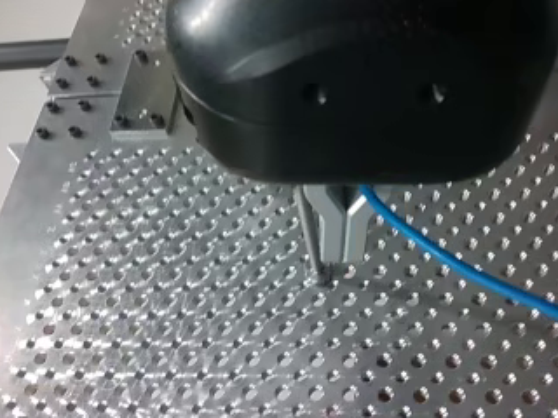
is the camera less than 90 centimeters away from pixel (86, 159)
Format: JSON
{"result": true}

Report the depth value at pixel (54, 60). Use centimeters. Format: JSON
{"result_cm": 58.3}

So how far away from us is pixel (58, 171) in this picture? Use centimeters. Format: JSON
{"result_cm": 44.0}

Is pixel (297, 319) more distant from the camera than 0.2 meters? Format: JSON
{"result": true}

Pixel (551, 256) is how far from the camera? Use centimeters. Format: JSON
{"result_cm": 33.2}

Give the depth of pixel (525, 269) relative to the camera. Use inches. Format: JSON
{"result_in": 13.0}

